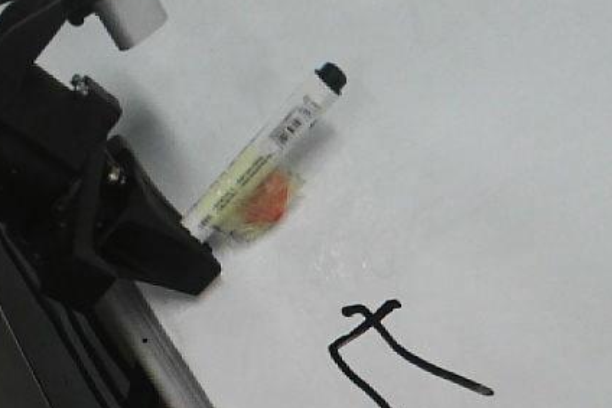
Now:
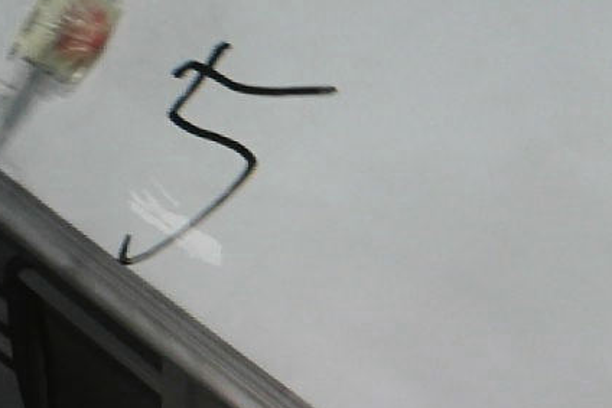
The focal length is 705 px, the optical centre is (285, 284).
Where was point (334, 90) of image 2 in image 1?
[491, 393]
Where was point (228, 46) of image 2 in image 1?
[398, 306]
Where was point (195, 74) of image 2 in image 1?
[362, 319]
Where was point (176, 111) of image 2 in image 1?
[337, 347]
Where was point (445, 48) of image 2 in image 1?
[609, 400]
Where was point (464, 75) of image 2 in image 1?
out of view
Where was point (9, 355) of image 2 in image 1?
out of view
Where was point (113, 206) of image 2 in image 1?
out of view
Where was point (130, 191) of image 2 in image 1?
[277, 403]
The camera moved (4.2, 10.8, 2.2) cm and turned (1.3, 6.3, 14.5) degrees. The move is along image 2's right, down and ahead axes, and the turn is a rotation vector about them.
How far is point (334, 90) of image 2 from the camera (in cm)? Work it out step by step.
In image 1: (491, 393)
Lens distortion: small
Without the rotation = (491, 393) rotated by (-1.3, -6.3, -14.5) degrees = (432, 362)
Disparity in y = 362 - 90 = 272 px
Pixels from centre = 362 - 284 = 78 px
Depth = (focal length × move down - pixels from centre × move ahead) / disparity = (705 × 10.8 - 78 × 2.2) / 272 = (7614 - 171.6) / 272 = 7442.4 / 272 = 27.4 cm
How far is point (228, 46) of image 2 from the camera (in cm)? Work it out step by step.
In image 1: (398, 306)
Lens distortion: small
Without the rotation = (398, 306) rotated by (-1.3, -6.3, -14.5) degrees = (324, 303)
Disparity in y = 303 - 46 = 257 px
Pixels from centre = 303 - 284 = 19 px
Depth = (focal length × move down - pixels from centre × move ahead) / disparity = (705 × 10.8 - 19 × 2.2) / 257 = (7614 - 41.8) / 257 = 7572.2 / 257 = 29.5 cm
